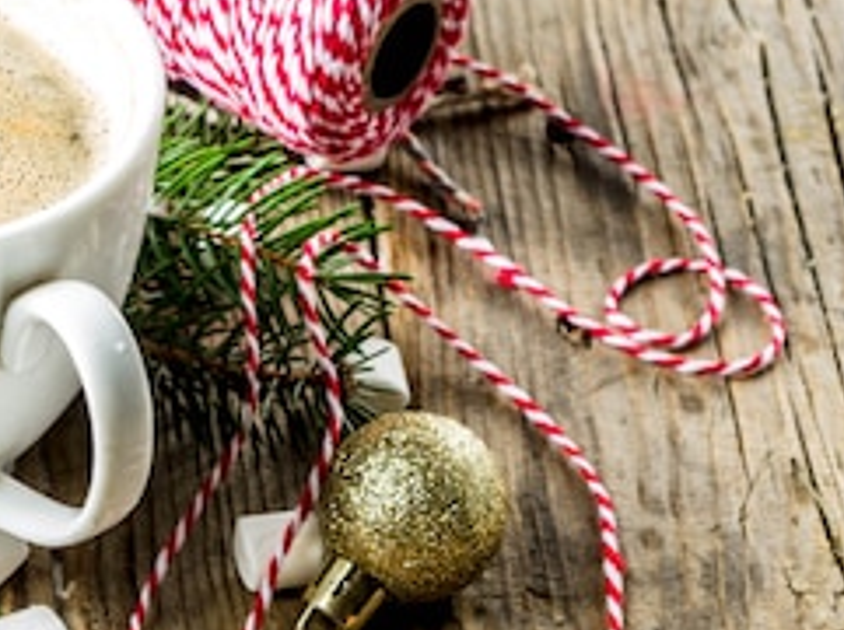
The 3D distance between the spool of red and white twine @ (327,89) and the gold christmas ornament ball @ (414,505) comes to 9 cm.
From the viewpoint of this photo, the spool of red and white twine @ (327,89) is 56 cm away.
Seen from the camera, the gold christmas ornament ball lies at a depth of 49 cm.
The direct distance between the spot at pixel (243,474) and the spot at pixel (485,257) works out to 7 cm.
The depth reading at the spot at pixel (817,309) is 58 cm.
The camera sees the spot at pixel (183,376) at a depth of 53 cm.
